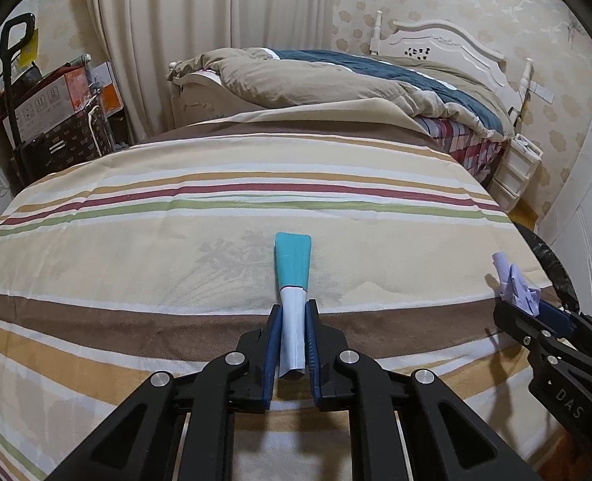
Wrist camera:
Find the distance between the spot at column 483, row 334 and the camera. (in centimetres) Approximately 12.2 cm.
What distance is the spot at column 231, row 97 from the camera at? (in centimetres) Close to 57.2 cm.
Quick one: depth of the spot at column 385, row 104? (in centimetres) The depth is 30.1 cm.
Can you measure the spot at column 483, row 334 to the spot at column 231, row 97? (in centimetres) 70.8 cm or so.
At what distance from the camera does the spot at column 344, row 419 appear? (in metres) The spot at column 344, row 419 sits about 0.093 m away.
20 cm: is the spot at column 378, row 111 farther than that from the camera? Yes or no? yes
